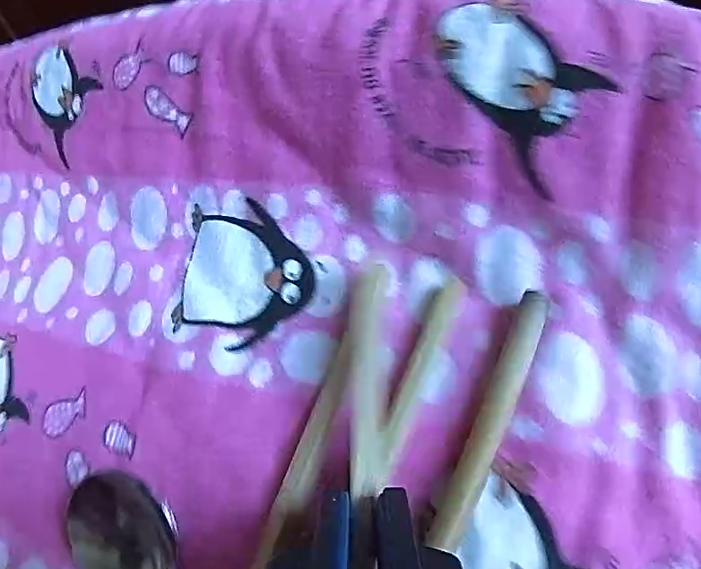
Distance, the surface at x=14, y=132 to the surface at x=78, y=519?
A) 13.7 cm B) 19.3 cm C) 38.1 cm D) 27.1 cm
B
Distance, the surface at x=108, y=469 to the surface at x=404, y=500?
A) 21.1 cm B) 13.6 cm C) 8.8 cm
C
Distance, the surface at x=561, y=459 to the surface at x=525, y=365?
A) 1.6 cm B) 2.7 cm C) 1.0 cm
B
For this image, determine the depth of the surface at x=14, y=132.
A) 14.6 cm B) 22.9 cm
B
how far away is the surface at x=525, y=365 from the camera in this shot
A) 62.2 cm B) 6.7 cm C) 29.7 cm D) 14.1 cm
D
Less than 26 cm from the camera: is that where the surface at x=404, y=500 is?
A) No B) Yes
B
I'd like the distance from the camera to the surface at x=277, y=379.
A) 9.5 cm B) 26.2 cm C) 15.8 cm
C
